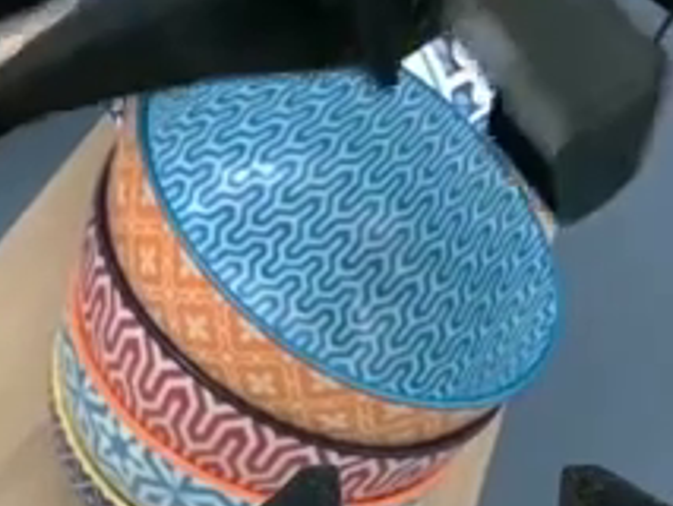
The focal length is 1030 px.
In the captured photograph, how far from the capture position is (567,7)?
0.582 feet

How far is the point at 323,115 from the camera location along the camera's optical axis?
10.99 inches

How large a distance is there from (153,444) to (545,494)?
0.835 feet

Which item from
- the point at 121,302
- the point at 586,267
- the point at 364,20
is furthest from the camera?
the point at 586,267

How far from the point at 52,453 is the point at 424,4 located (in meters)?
0.20

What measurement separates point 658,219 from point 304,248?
0.40 metres

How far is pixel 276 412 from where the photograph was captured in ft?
0.74

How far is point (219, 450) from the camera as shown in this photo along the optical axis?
236 mm

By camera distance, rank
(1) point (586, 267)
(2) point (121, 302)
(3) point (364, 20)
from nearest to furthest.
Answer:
(3) point (364, 20)
(2) point (121, 302)
(1) point (586, 267)

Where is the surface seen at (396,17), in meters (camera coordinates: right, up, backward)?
(0.012, 0.045, -0.203)

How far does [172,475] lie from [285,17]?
0.372 ft

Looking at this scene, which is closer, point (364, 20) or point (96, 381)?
point (364, 20)

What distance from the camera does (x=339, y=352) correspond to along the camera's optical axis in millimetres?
230

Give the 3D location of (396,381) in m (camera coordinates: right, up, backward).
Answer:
(0.014, -0.030, -0.233)

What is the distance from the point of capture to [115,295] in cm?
24.1

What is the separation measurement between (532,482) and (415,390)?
0.804 ft

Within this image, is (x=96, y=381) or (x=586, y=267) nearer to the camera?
(x=96, y=381)

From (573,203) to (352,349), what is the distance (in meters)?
0.07

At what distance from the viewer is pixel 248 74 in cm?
21.3

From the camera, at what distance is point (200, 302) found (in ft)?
0.73

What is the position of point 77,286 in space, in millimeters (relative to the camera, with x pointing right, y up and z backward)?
(-66, -9, -263)

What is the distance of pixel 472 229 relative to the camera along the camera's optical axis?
27.2 cm
